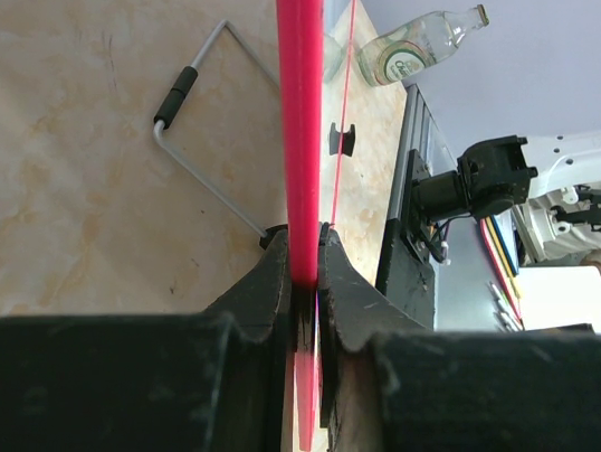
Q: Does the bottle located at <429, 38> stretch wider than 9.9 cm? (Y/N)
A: N
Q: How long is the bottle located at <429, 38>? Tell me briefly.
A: The true length of the bottle located at <429, 38>, not its pixel size, is 17.5 cm.
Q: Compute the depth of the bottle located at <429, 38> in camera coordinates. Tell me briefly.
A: The camera is separated from the bottle located at <429, 38> by 56.4 cm.
